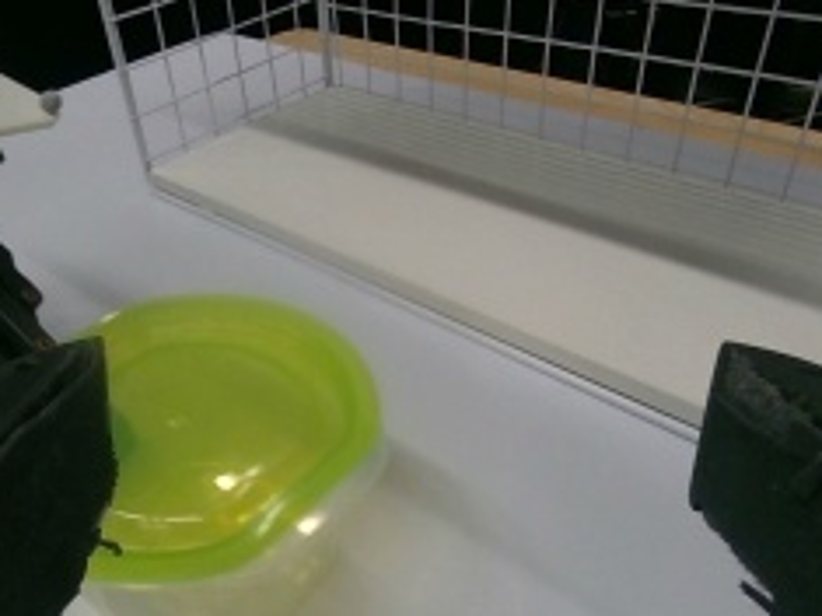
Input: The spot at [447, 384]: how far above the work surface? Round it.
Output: Around 0 cm.
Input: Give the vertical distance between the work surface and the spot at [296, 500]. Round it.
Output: Around 6 cm.
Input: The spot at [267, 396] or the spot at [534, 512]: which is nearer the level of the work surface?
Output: The spot at [534, 512].
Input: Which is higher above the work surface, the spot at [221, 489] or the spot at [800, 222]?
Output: The spot at [221, 489].
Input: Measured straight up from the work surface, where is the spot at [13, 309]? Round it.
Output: Around 5 cm.
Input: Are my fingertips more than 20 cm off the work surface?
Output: No.
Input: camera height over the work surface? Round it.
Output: Around 20 cm.
